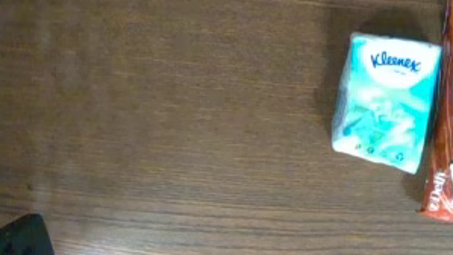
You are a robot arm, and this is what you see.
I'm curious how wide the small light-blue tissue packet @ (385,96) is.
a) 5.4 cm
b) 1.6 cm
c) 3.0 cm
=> a)
